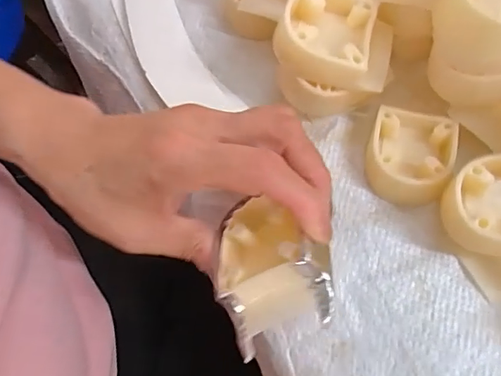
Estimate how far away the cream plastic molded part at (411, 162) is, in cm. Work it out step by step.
Opposite edges: (419, 113), (401, 206)
Actual size ≈ 5.3 cm
Size in the image = √((419 − 401)² + (206 − 113)²) = 95 px
Focal length ≈ 470 px
Distance from the camera = focal length × actual size ÷ size in the image = 470 × 5.3 ÷ 95 = 26.2 cm
